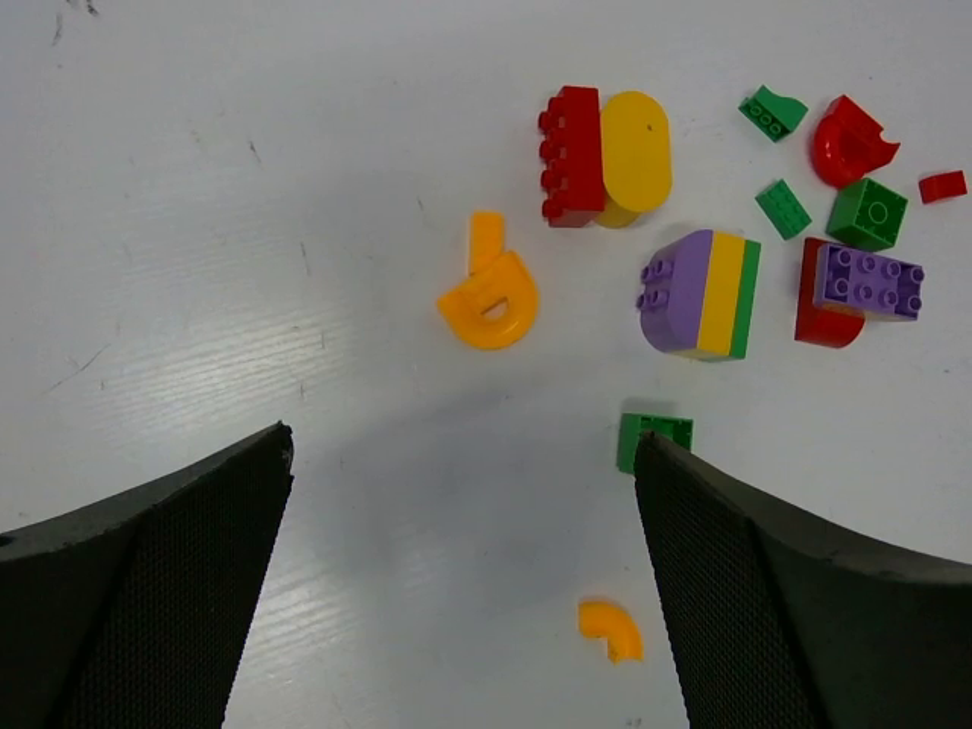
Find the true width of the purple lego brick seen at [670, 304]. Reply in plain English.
About 3.3 centimetres across.
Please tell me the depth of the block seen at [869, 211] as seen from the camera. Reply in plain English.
Close to 34.3 centimetres.
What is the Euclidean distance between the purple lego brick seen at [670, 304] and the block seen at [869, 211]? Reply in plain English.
I'd say 14.7 centimetres.
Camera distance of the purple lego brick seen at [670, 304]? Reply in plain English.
30.4 centimetres or so.
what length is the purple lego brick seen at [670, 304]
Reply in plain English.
6.0 centimetres, roughly.
